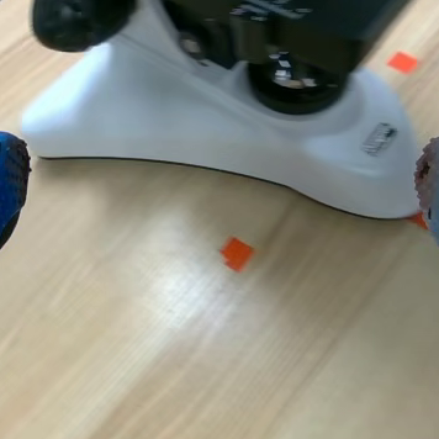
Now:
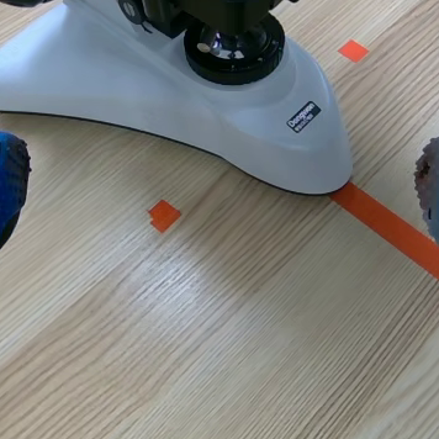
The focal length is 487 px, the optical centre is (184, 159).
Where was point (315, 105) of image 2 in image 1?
[390, 127]
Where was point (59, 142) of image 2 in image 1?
[113, 185]
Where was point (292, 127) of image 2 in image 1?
[367, 151]
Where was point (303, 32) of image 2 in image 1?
hidden
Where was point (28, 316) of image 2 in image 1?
[111, 375]
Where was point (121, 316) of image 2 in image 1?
[210, 367]
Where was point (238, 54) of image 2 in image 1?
[309, 83]
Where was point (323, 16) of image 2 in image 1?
hidden
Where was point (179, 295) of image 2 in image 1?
[268, 338]
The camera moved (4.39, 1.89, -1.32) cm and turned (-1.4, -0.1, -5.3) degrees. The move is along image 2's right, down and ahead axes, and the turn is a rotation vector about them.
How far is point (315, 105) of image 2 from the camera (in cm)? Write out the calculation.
Same point in image 1: (390, 127)
Lens distortion: small
With the camera's turn undone = (390, 127) rotated by (1.4, 0.1, 5.3) degrees = (394, 134)
Parallax in x = 394 - 315 = 79 px
Pixels from centre = 394 - 184 = 210 px
Depth = (focal length * move right - pixels from centre * move ahead) / parallax = (487 * 4.39 - 210 * (-1.32)) / 79 = (2137.93 - (-277.2)) / 79 = 2415.13 / 79 = 30.6 cm
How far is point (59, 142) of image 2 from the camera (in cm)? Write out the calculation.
Same point in image 1: (113, 185)
Lens distortion: small
With the camera's turn undone = (113, 185) rotated by (1.4, 0.1, 5.3) degrees = (112, 166)
Parallax in x = 112 - 59 = 53 px
Pixels from centre = 112 - 184 = -72 px
Depth = (focal length * move right - pixels from centre * move ahead) / parallax = (487 * 4.39 - (-72) * (-1.32)) / 53 = (2137.93 - 95.04) / 53 = 2042.89 / 53 = 38.5 cm
